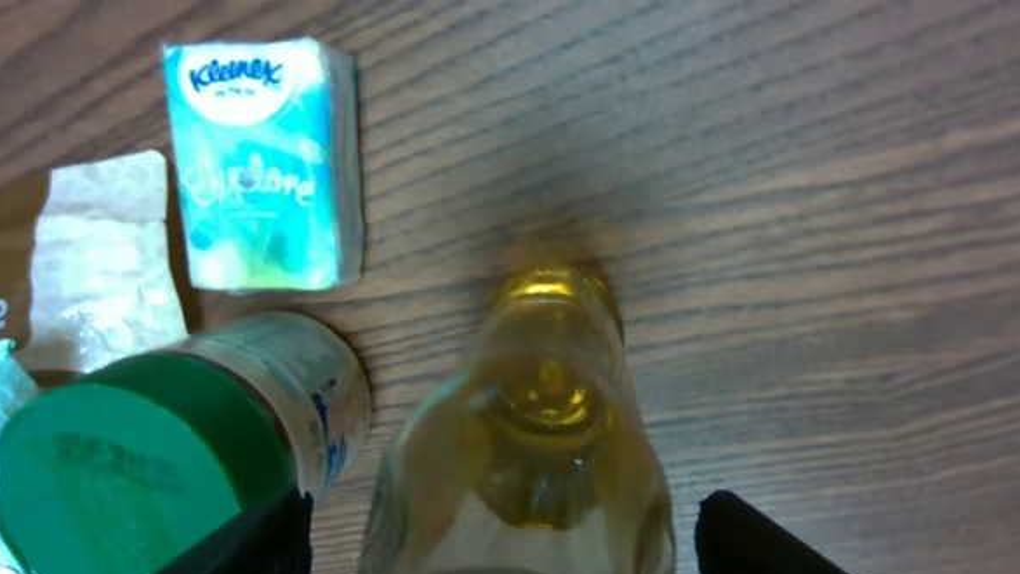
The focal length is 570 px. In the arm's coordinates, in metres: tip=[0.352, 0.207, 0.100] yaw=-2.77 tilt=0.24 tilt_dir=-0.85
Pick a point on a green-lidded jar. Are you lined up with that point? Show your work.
Green-lidded jar: pixel (164, 444)
Spot straight below the gripper: (546, 347)
Gap right in the image ≈ -0.083 m
Gap up in the image ≈ -0.003 m
Image right, in the arm's axes = (cos(yaw), sin(yaw)) = (cos(-2.77), sin(-2.77)) = (-0.932, -0.363)
Image up, in the arm's axes = (-sin(yaw), cos(yaw)) = (0.363, -0.932)
Move = gap right × image right + gap up × image up = -0.083 × (-0.932, -0.363) + (-0.003) × (0.363, -0.932) = (0.076, 0.033) m
New position = tip + move = (0.352, 0.207) + (0.076, 0.033) = (0.428, 0.240) m
Distance to move = √(0.076² + 0.033²) = 0.083 m
Lined up (within 0.02 m)? 0.083 ≥ 0.02, so no
